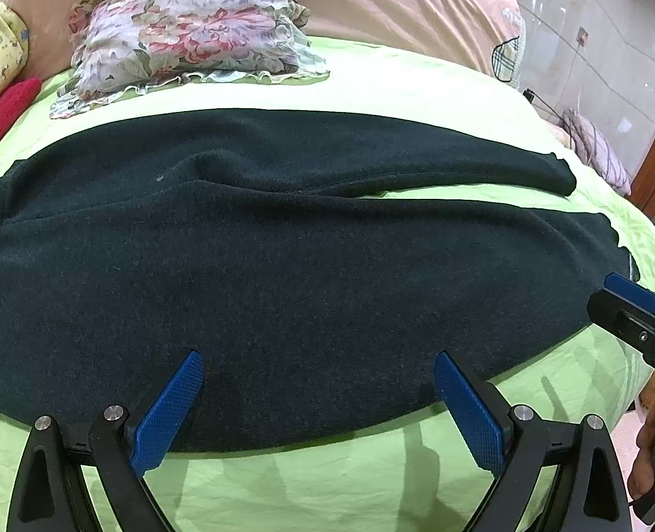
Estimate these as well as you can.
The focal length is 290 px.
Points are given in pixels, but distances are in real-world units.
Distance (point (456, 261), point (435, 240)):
0.020 metres
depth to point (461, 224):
0.200 metres
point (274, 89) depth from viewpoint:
0.359 metres
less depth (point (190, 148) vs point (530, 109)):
point (190, 148)
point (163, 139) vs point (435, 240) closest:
point (435, 240)
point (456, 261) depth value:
0.180 metres
